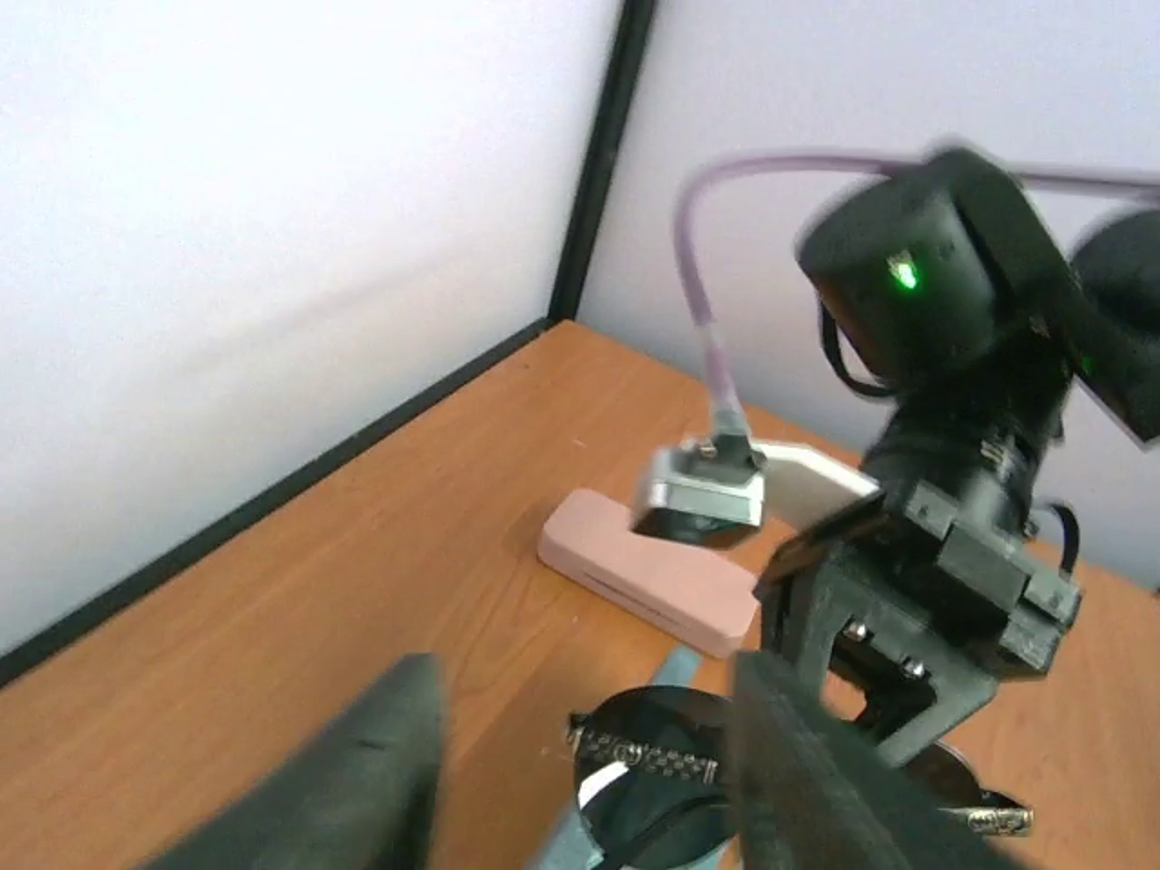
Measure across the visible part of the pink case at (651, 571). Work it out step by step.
True size ≈ 16.2 cm
Opposite edges: (549, 517), (749, 623)
Size in pixels = √((749 − 549)² + (623 − 517)²) = 226 px
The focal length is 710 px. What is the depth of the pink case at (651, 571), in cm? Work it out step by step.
Distance = focal length × true size ÷ size in pixels = 710 × 16.2 ÷ 226 = 50.9 cm
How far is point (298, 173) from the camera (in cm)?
44.2
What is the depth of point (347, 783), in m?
0.06
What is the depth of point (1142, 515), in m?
0.70
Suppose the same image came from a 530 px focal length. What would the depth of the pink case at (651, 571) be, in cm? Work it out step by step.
Distance = focal length × true size ÷ size in pixels = 530 × 16.2 ÷ 226 = 38.0 cm
